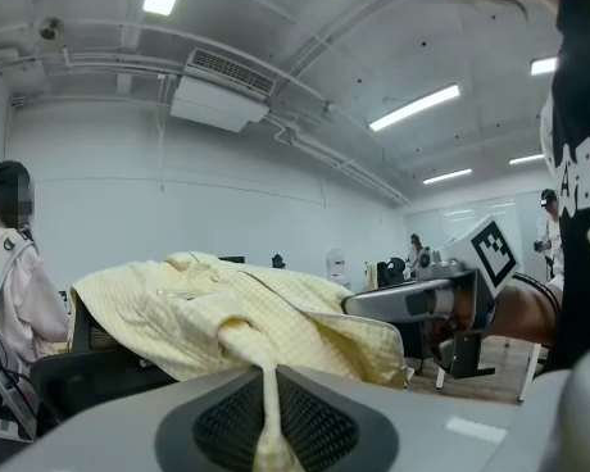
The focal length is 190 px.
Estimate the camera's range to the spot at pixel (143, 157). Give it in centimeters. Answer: I'd say 165.0 cm.
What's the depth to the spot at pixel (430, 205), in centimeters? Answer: That's 549.7 cm.
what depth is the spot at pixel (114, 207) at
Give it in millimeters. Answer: 1395 mm.
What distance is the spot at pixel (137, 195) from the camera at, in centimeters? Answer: Its depth is about 156.8 cm.
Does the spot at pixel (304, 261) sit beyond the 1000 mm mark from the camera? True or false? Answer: true
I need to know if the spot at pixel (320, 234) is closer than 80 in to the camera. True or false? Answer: false
